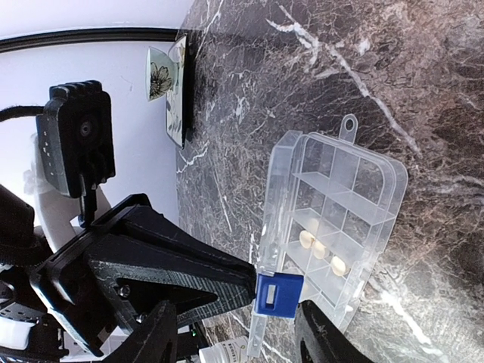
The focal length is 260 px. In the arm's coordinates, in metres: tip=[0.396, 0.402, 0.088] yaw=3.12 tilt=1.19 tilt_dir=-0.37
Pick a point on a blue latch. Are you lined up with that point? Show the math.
Blue latch: at (280, 290)
Where the gripper would land if it went straight down: (285, 299)
Error right in the image: about -0.002 m
Error up in the image: about 0.004 m
Image right, in the arm's axes = (cos(yaw), sin(yaw)) = (cos(3.12), sin(3.12)) = (-1.000, 0.022)
Image up, in the arm's axes = (-sin(yaw), cos(yaw)) = (-0.022, -1.000)
Move = error right * image right + error up * image up = -0.002 * (-1.000, 0.022) + 0.004 * (-0.022, -1.000) = (0.002, -0.004) m
Goal = tip + move = (0.396, 0.402) + (0.002, -0.004) = (0.398, 0.398) m
Length of the move = sqrt(0.002^2 + (-0.004)^2) = 0.004 m
Lined up (within 0.02 m)? 0.004 < 0.02, so yes
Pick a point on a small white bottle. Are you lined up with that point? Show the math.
Small white bottle: at (231, 351)
Where the gripper would land if it went straight down: (285, 299)
Error right in the image: about -0.136 m
Error up in the image: about -0.163 m
Image right, in the arm's axes = (cos(yaw), sin(yaw)) = (cos(3.12), sin(3.12)) = (-1.000, 0.022)
Image up, in the arm's axes = (-sin(yaw), cos(yaw)) = (-0.022, -1.000)
Move = error right * image right + error up * image up = -0.136 * (-1.000, 0.022) + (-0.163) * (-0.022, -1.000) = (0.140, 0.160) m
Goal = tip + move = (0.396, 0.402) + (0.140, 0.160) = (0.536, 0.562) m
Length of the move = sqrt(0.140^2 + 0.160^2) = 0.213 m
Lined up (within 0.02 m)? 0.213 >= 0.02, so no
